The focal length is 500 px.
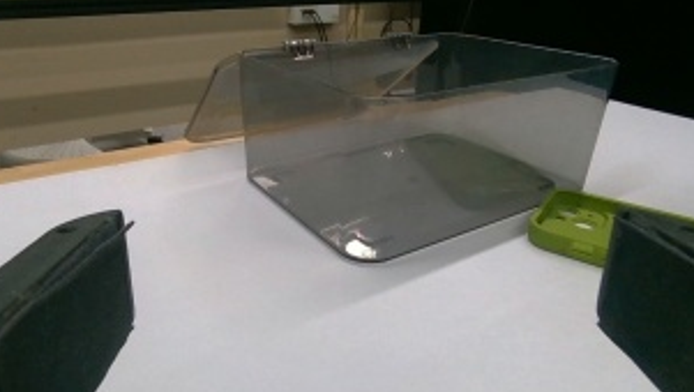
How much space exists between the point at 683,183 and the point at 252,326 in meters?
0.38

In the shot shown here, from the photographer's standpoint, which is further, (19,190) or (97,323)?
(19,190)

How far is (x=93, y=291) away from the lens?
73mm

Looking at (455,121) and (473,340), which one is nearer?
(473,340)

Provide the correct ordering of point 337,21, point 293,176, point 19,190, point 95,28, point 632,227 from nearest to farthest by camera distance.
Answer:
point 632,227 < point 293,176 < point 19,190 < point 95,28 < point 337,21

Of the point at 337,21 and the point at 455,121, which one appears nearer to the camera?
the point at 455,121

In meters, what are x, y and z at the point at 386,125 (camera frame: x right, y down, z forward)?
(0.019, -0.036, 0.260)

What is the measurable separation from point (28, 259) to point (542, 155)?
33.4 cm

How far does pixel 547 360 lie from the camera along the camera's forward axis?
23.3 centimetres

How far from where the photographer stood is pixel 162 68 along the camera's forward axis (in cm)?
139.6

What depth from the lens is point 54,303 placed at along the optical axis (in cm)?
6.4

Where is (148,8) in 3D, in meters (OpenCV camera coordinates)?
(-0.424, -0.402, 1.038)

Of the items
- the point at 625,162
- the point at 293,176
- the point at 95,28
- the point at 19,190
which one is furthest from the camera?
the point at 95,28

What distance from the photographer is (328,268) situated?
28.9cm

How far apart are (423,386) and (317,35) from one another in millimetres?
1539

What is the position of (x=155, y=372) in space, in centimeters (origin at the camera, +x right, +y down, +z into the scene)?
(-8.3, 7.6, 21.0)

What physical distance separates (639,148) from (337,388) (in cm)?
42.6

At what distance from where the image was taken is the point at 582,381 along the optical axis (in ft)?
0.73

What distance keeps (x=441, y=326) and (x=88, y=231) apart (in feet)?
0.66

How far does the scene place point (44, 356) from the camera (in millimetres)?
61

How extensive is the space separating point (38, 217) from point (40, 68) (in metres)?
1.12

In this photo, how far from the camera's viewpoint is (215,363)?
217 mm

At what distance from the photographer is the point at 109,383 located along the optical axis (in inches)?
7.96
